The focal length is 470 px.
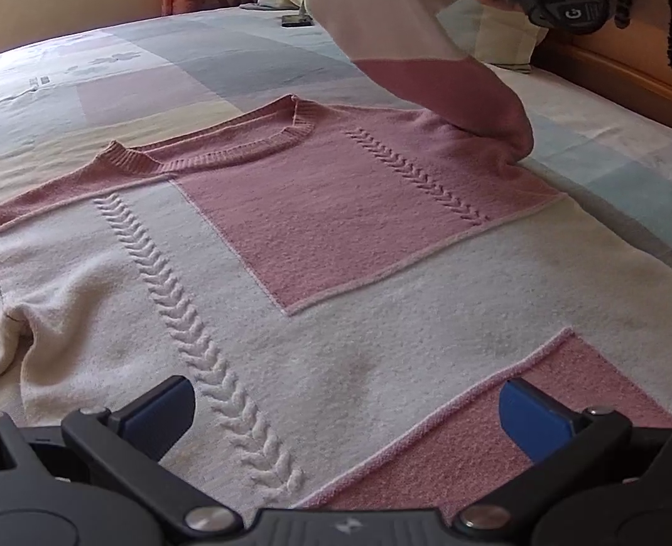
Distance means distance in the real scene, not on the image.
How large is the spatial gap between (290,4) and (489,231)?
4.428ft

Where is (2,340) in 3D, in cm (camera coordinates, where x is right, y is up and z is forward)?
(-18.9, -3.8, 21.4)

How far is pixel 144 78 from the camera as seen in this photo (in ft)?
2.098

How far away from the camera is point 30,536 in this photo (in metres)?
0.049

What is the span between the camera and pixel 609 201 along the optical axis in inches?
16.58

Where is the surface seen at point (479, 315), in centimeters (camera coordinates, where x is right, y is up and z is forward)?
(8.7, -2.6, 27.5)

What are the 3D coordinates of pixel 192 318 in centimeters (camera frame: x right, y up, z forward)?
(-8.2, -2.6, 26.0)

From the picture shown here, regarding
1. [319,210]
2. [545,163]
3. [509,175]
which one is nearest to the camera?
[319,210]

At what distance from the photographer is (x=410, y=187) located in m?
0.389

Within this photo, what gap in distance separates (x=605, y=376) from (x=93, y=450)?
262 mm

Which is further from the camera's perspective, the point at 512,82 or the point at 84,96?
the point at 512,82

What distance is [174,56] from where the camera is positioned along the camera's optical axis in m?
0.760

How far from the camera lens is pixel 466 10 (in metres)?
0.821

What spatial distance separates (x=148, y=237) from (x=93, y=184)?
11.2cm

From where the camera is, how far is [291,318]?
0.860 feet

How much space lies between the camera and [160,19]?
126.5 centimetres

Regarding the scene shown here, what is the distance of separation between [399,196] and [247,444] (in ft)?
0.801

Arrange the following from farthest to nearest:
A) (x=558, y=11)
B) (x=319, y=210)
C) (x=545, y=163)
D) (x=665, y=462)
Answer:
(x=545, y=163) > (x=319, y=210) > (x=558, y=11) > (x=665, y=462)

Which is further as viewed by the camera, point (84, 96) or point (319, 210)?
point (84, 96)

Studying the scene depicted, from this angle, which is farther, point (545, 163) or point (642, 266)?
point (545, 163)

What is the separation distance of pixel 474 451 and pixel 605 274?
199mm

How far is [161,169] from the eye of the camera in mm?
400

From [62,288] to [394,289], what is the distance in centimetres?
21.0
